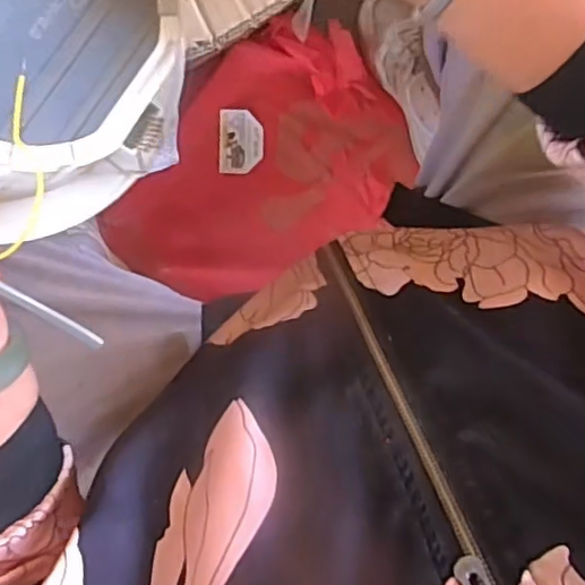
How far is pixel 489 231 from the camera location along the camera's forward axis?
1.115ft

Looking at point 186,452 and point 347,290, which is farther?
point 347,290

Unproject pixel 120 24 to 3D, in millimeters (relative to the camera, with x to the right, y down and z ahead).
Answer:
(-61, -95, 240)

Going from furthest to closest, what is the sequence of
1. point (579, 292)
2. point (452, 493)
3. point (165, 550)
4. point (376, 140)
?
point (376, 140) → point (579, 292) → point (165, 550) → point (452, 493)

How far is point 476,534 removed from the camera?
0.206 m

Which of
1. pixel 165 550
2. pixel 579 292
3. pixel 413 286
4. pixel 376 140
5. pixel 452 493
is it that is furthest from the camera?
pixel 376 140

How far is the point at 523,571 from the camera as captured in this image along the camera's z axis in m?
0.188

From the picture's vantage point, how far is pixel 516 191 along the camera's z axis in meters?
0.442

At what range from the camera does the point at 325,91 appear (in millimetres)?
849

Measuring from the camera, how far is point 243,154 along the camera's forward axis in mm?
854

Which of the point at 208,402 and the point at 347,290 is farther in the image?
the point at 347,290

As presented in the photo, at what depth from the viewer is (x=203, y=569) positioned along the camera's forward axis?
233 millimetres

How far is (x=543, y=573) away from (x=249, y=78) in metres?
0.750

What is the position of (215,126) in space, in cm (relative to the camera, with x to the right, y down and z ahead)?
(-9.6, -20.8, 84.6)

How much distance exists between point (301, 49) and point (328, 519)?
0.698 m

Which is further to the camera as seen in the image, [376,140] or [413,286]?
[376,140]

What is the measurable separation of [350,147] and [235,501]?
661 mm

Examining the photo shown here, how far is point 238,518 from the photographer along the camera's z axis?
24.2 centimetres

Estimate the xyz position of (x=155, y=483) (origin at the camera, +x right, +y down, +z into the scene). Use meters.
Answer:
(-0.056, 0.078, 0.275)

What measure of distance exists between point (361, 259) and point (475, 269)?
56mm

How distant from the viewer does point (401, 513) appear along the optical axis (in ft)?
0.742

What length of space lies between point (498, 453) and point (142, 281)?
0.324 m

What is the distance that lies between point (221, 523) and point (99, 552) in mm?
51
